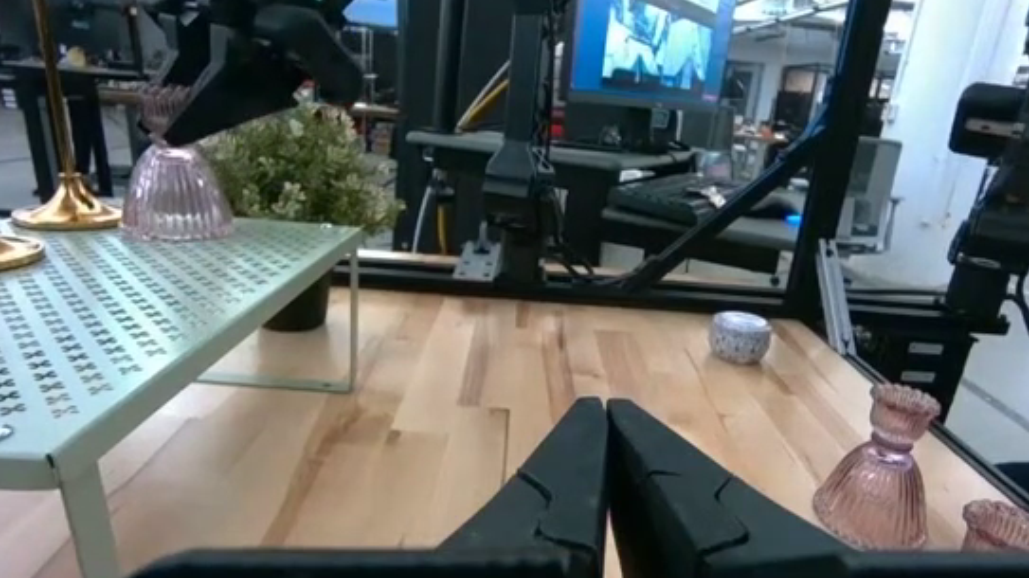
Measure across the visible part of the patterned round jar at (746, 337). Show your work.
True size ≈ 6.0 cm
Opposite edges: (709, 337), (770, 337)
Apparent size = 770 - 709 = 61 px
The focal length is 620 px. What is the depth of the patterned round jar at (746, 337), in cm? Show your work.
Distance from the camera = focal length · true size / apparent size = 620 · 6.0 / 61 = 61.0 cm
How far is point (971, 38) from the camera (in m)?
3.291
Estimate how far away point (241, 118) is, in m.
0.390
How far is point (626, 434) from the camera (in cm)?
8.9
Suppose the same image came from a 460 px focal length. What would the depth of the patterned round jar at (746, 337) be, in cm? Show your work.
Distance from the camera = focal length · true size / apparent size = 460 · 6.0 / 61 = 45.2 cm
